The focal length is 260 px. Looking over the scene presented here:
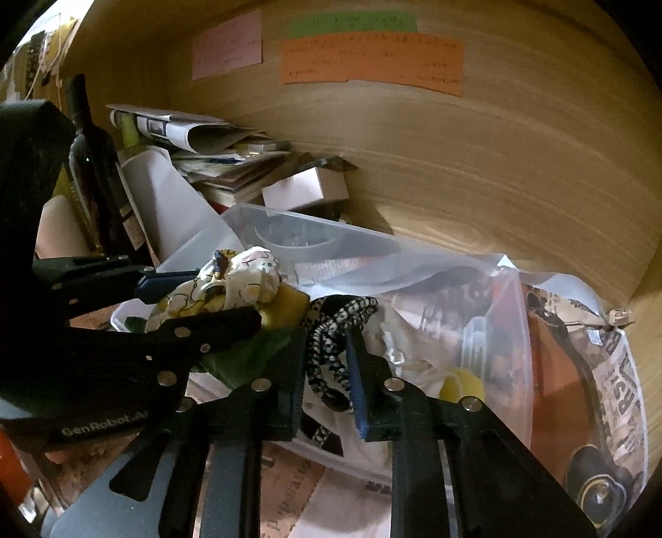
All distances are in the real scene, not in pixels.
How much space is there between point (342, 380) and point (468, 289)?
14.6 cm

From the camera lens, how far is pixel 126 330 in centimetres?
12.3

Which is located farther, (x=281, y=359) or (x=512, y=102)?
(x=512, y=102)

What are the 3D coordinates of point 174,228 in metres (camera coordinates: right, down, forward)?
(-0.163, -0.050, 0.240)

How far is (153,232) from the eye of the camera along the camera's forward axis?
0.778 ft

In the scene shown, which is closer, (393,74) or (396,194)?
(393,74)

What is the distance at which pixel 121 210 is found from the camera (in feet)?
0.71

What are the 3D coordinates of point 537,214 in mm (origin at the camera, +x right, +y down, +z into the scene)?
(225, -64, 195)

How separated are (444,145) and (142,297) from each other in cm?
28.5

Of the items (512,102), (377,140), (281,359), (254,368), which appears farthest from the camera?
(377,140)

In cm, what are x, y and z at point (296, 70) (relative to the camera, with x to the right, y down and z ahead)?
(-3.3, -23.8, 22.8)

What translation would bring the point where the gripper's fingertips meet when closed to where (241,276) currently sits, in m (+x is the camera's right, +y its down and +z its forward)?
(-0.047, -0.035, 0.007)

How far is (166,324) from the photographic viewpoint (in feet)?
0.30

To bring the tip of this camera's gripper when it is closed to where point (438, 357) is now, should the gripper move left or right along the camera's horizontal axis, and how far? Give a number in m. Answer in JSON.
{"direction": "right", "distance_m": 0.056}

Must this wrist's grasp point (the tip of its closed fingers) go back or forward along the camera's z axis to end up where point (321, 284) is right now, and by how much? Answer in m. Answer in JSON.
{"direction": "forward", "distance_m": 0.122}

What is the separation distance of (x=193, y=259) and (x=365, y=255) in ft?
0.49

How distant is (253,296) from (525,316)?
0.548 ft

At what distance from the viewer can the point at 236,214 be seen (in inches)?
8.95

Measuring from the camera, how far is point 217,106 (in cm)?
30.0

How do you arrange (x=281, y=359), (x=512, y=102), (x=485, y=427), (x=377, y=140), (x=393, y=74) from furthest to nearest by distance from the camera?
(x=377, y=140), (x=393, y=74), (x=512, y=102), (x=281, y=359), (x=485, y=427)

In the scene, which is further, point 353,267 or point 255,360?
point 353,267

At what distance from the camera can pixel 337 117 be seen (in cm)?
24.8

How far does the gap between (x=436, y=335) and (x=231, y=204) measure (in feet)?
0.79

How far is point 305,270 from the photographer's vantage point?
0.26 metres

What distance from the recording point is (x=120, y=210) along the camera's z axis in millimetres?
216

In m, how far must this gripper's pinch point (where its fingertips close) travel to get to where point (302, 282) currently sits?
0.13

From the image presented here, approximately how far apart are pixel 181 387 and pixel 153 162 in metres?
0.26
